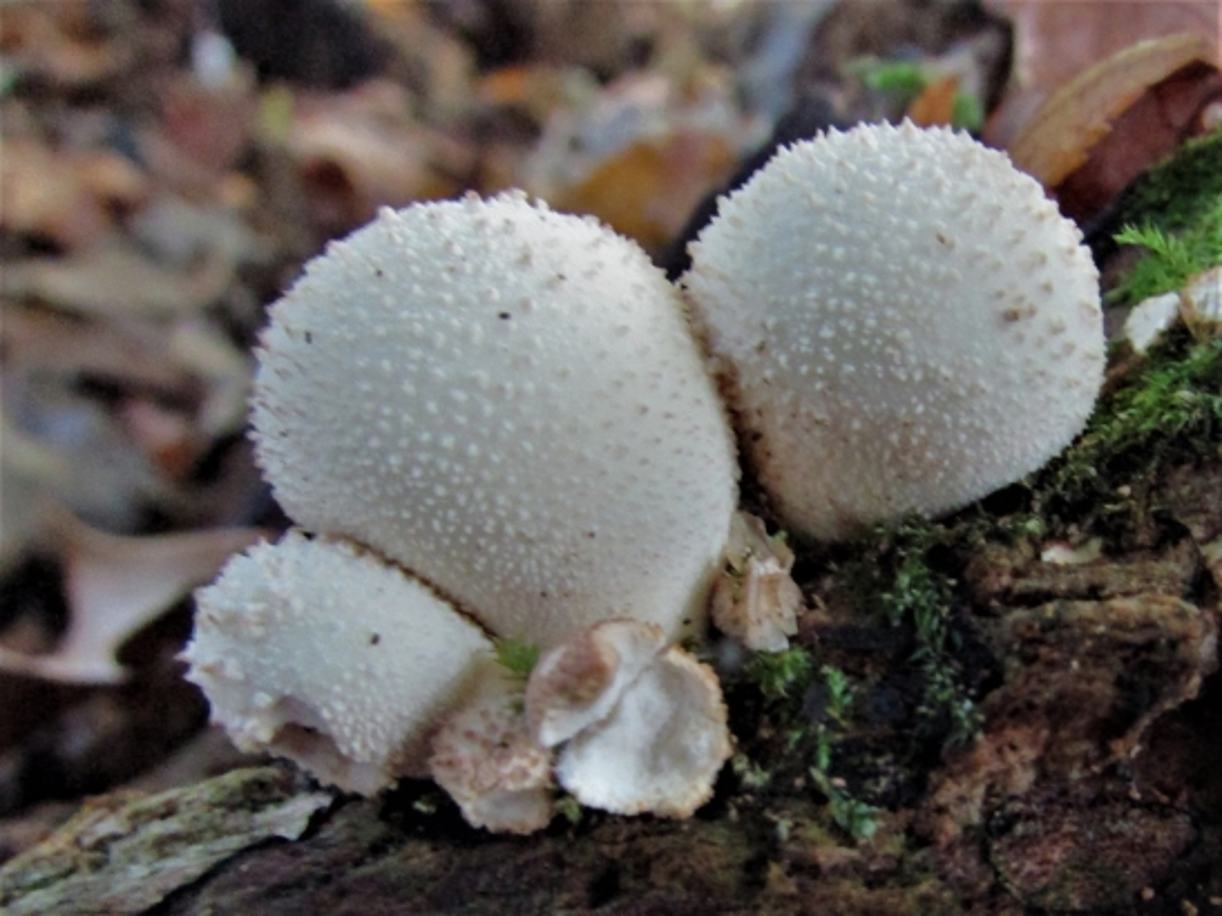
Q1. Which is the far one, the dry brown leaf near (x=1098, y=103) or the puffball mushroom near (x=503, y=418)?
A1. The dry brown leaf.

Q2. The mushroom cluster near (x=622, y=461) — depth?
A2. 11.4 centimeters.

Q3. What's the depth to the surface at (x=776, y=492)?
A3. 12.5 centimeters.

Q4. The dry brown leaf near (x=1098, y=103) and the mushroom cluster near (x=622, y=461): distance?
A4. 7.8 centimeters.

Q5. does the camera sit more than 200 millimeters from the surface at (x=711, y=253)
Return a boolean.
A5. False

